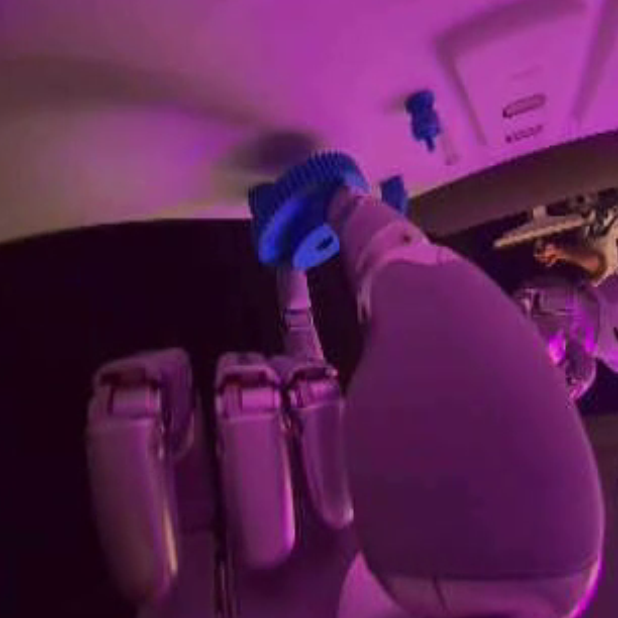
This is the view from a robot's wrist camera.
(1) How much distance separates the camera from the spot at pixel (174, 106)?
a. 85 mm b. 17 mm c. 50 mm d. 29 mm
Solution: a
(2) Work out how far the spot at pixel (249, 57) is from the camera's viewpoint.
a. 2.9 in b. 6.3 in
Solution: a
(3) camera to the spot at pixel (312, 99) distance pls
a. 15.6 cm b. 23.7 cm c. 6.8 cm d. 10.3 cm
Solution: d
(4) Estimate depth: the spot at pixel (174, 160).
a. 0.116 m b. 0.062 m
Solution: a
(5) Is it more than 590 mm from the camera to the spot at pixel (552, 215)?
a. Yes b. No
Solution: a
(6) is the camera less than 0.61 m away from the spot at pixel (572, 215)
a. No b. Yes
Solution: a
